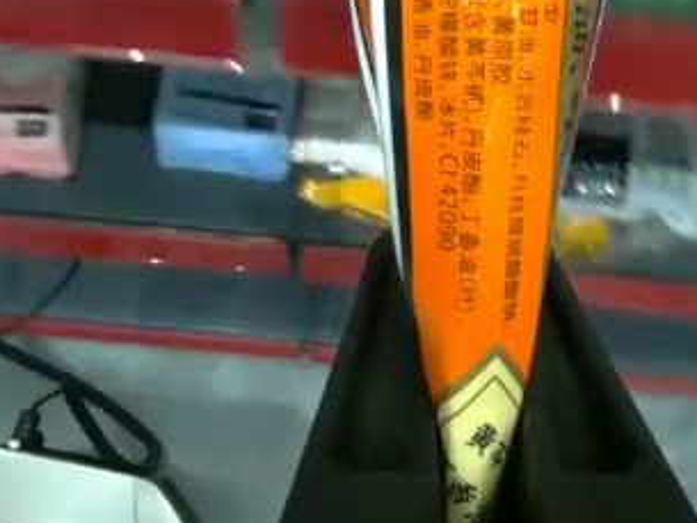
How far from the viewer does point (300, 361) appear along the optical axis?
1183 millimetres

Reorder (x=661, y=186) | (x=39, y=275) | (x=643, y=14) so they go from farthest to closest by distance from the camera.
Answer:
(x=39, y=275), (x=661, y=186), (x=643, y=14)

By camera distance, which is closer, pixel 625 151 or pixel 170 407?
pixel 625 151

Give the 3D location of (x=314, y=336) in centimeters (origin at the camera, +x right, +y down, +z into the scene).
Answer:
(-5.4, 11.3, 109.4)

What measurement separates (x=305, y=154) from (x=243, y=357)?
0.57m

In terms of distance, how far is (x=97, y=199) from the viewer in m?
0.71

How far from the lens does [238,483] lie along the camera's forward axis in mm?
1160

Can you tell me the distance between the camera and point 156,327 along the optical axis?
3.610 ft

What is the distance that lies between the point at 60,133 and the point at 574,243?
46.7 cm

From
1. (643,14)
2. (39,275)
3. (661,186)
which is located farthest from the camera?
(39,275)

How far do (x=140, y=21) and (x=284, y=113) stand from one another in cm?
38.2

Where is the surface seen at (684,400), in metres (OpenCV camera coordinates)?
(0.540, 0.229, 1.197)

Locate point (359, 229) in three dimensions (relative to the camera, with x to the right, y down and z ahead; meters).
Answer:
(0.008, -0.028, 0.714)

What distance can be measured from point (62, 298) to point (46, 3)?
2.831ft

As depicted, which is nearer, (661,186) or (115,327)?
(661,186)

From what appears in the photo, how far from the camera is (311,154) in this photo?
68.9 cm

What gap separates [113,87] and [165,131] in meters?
0.10

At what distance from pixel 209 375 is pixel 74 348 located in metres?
0.22

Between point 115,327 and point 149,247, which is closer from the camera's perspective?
point 149,247

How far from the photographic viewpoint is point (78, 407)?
1184mm

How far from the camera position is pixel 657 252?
0.68 metres

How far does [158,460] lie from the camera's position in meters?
1.17

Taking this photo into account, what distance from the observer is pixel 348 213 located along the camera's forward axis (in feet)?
2.35
